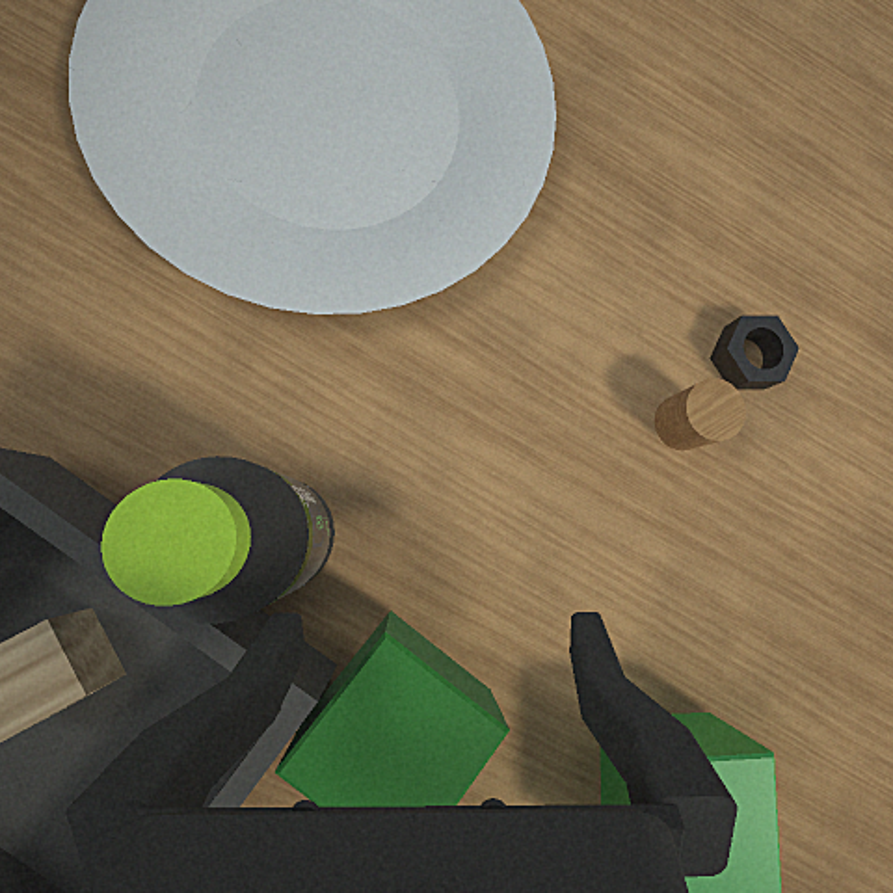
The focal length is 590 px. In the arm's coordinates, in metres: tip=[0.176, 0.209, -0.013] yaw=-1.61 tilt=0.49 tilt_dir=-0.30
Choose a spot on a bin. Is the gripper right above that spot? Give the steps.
Bin: pixel (2, 590)
Where the gripper would land: (429, 601)
Offset right in the image ≈ -0.164 m
Offset up in the image ≈ 0.008 m
Image right, in the arm's axes = (cos(yaw), sin(yaw)) = (cos(-1.61), sin(-1.61)) = (-0.039, -0.999)
Image up, in the arm's axes = (-sin(yaw), cos(yaw)) = (0.999, -0.039)
Move = offset right × image right + offset up × image up = -0.164 × (-0.039, -0.999) + 0.008 × (0.999, -0.039) = (0.014, 0.164) m
Target = tip + move = (0.176, 0.209) + (0.014, 0.164) = (0.190, 0.373) m
Distance to move = √(0.014² + 0.164²) = 0.165 m
Lined up (within 0.02 m)? 0.165 ≥ 0.02, so no
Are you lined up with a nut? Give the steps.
Nut: pixel (769, 346)
Where the gripper would land: (429, 601)
Offset right in the image ≈ 0.161 m
Offset up in the image ≈ 0.120 m
Image right, in the arm's axes = (cos(yaw), sin(yaw)) = (cos(-1.61), sin(-1.61)) = (-0.039, -0.999)
Image up, in the arm's axes = (-sin(yaw), cos(yaw)) = (0.999, -0.039)
Move = offset right × image right + offset up × image up = 0.161 × (-0.039, -0.999) + 0.120 × (0.999, -0.039) = (0.114, -0.166) m
Target = tip + move = (0.176, 0.209) + (0.114, -0.166) = (0.290, 0.043) m
Distance to move = √(0.114² + (-0.166)²) = 0.201 m
Lined up (within 0.02 m)? 0.201 ≥ 0.02, so no
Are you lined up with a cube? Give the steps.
Cube: pixel (41, 672)
Where the gripper would land: (429, 601)
Offset right in the image ≈ -0.132 m
Offset up in the image ≈ -0.017 m
Image right, in the arm's axes = (cos(yaw), sin(yaw)) = (cos(-1.61), sin(-1.61)) = (-0.039, -0.999)
Image up, in the arm's axes = (-sin(yaw), cos(yaw)) = (0.999, -0.039)
Move = offset right × image right + offset up × image up = -0.132 × (-0.039, -0.999) + (-0.017) × (0.999, -0.039) = (-0.012, 0.133) m
Target = tip + move = (0.176, 0.209) + (-0.012, 0.133) = (0.164, 0.342) m
Distance to move = √((-0.012)² + 0.133²) = 0.134 m
Lined up (within 0.02 m)? 0.134 ≥ 0.02, so no
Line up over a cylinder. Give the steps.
Cylinder: pixel (700, 415)
Where the gripper would land: (429, 601)
Offset right in the image ≈ 0.111 m
Offset up in the image ≈ 0.079 m
Image right, in the arm's axes = (cos(yaw), sin(yaw)) = (cos(-1.61), sin(-1.61)) = (-0.039, -0.999)
Image up, in the arm's axes = (-sin(yaw), cos(yaw)) = (0.999, -0.039)
Move = offset right × image right + offset up × image up = 0.111 × (-0.039, -0.999) + 0.079 × (0.999, -0.039) = (0.075, -0.114) m
Target = tip + move = (0.176, 0.209) + (0.075, -0.114) = (0.251, 0.095) m
Distance to move = √(0.075² + (-0.114)²) = 0.136 m
Lined up already (within 0.02 m)? 0.136 ≥ 0.02, so no
